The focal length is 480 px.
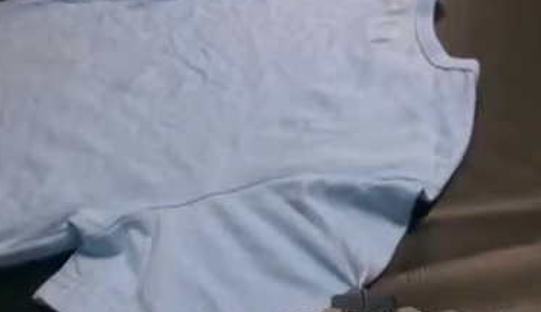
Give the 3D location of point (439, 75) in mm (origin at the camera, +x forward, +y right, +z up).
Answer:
(358, 131, 62)

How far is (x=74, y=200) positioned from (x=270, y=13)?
0.870 ft

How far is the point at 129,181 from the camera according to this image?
33.2cm

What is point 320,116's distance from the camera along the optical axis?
13.50 inches

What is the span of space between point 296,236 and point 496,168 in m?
0.13

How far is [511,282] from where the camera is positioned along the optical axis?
0.714 ft

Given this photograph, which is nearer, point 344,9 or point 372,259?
point 372,259

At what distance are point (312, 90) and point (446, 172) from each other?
0.441ft

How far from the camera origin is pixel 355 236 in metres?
0.25

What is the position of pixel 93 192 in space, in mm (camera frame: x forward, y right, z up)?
(330, -115, -25)

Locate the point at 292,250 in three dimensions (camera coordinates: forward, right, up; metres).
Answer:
(0.255, 0.012, -0.051)

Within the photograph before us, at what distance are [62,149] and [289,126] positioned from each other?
169mm

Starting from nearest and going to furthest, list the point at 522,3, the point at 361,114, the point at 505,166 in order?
1. the point at 505,166
2. the point at 361,114
3. the point at 522,3

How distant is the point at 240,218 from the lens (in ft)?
0.93

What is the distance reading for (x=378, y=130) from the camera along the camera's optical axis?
0.32m

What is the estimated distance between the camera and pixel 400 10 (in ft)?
1.44

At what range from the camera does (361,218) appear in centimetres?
26.2

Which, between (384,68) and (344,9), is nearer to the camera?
(384,68)

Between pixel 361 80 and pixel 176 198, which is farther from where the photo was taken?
pixel 361 80

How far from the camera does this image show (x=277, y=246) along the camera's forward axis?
0.26m

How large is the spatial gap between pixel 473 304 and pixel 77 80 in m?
0.38

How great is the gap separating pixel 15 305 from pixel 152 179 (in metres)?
0.10

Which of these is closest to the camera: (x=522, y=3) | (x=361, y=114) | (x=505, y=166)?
(x=505, y=166)
